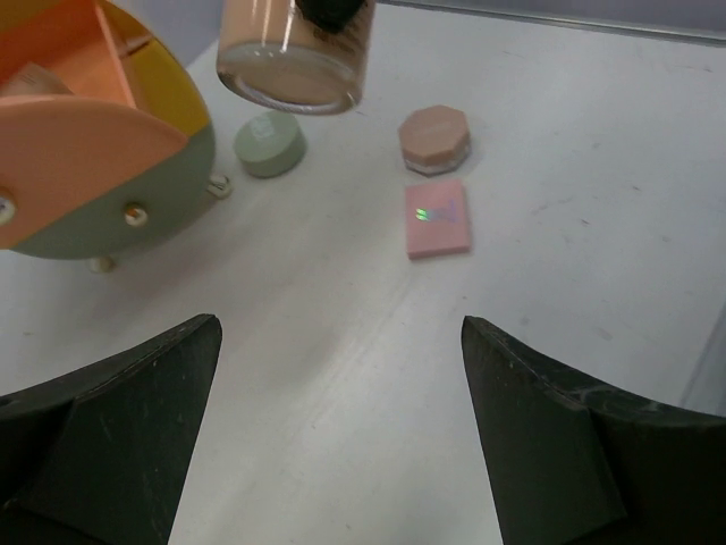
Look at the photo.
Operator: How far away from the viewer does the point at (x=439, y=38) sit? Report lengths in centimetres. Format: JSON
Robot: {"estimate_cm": 52.7}
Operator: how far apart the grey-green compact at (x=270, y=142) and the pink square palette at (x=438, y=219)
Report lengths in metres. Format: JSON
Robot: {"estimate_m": 0.204}
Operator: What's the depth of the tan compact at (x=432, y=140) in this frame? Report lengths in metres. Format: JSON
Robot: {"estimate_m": 0.408}
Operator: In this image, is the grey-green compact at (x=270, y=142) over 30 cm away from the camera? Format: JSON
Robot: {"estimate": true}
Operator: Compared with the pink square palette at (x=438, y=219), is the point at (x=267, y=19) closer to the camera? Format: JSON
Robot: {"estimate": true}
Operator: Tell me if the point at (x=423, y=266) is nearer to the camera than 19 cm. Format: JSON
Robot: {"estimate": false}
